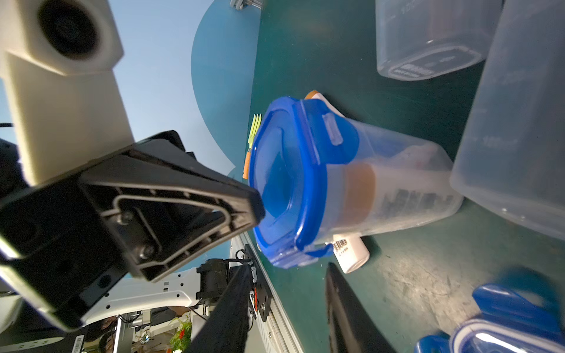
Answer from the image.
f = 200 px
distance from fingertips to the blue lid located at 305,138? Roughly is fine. It's 63 mm.
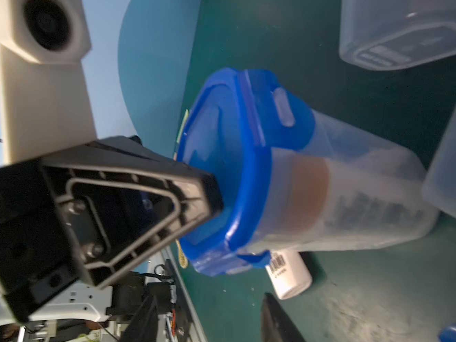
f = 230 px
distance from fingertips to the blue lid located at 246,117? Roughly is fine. It's 74 mm.
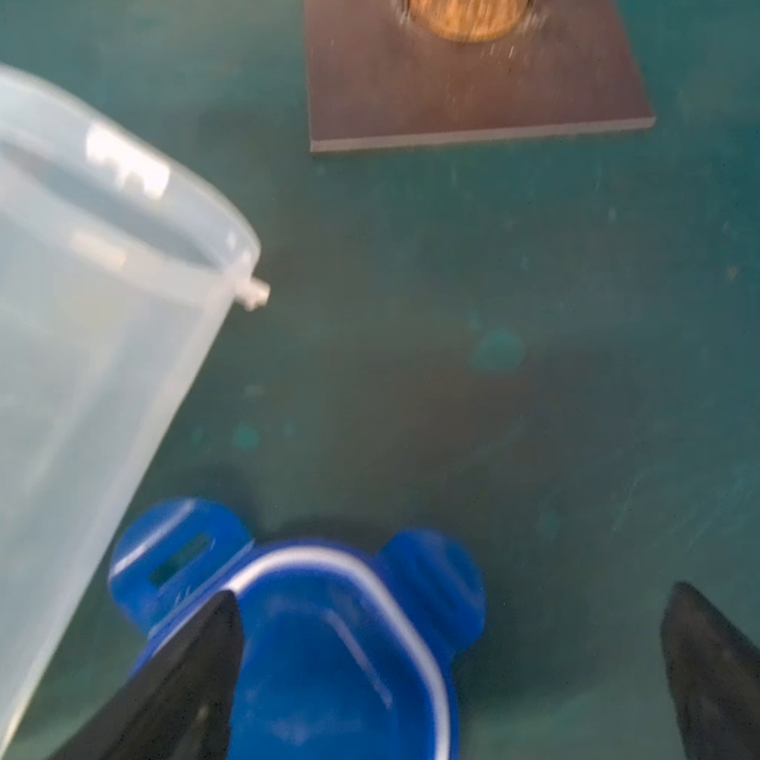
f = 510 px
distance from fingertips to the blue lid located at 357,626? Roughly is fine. It's 61 mm.
